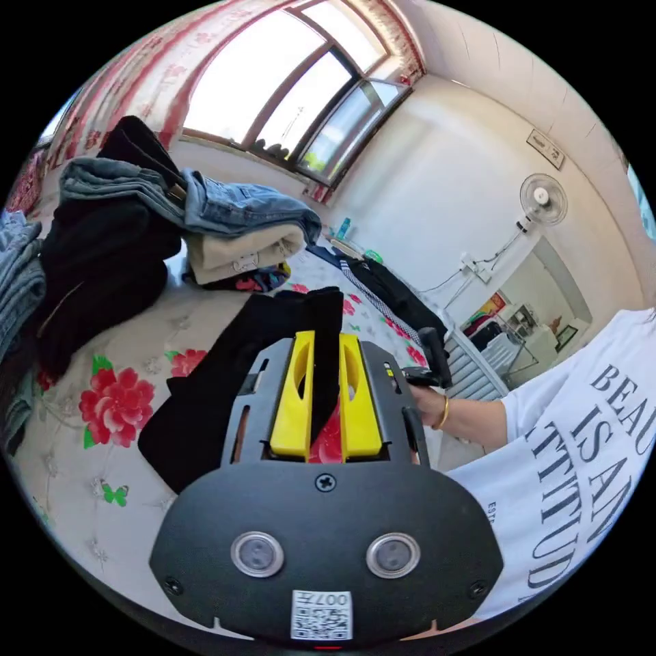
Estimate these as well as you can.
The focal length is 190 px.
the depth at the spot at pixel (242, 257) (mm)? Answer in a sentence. The camera sees the spot at pixel (242, 257) at a depth of 468 mm.
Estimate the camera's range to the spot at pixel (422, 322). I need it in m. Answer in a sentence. The spot at pixel (422, 322) is at a depth of 1.148 m.
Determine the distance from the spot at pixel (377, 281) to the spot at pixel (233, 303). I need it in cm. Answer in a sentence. Taking depth into account, the spot at pixel (377, 281) and the spot at pixel (233, 303) are 98.6 cm apart.
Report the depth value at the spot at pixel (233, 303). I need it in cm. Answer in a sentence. The z-distance from the camera to the spot at pixel (233, 303) is 53.3 cm.
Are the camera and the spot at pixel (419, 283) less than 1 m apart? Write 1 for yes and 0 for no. 0
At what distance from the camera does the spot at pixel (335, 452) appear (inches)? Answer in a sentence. The distance between the lens and the spot at pixel (335, 452) is 14.6 in.
